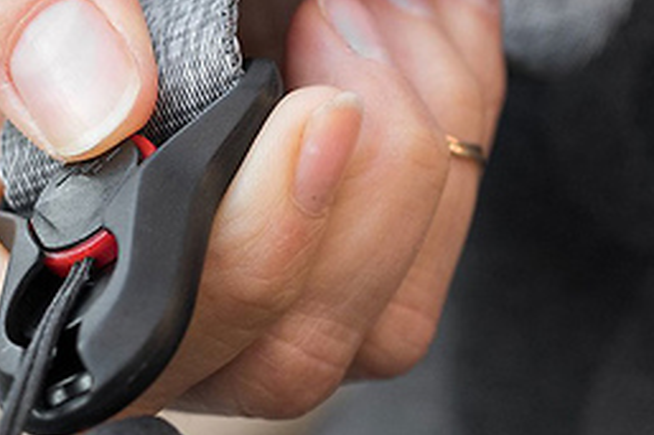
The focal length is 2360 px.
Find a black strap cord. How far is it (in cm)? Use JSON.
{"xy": [21, 400], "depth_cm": 22.2}
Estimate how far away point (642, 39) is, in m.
0.309
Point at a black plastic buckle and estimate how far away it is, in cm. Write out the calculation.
Position in the image: (125, 255)
Endpoints: (26, 428), (255, 59)
Size in pixels = √((255 - 26)² + (428 - 59)²) = 434 px
Real size ≈ 4.2 cm
Distance from the camera = focal length × real size / size in pixels = 2360 × 4.2 / 434 = 22.8 cm
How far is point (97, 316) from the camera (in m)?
0.222
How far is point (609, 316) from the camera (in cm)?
33.0
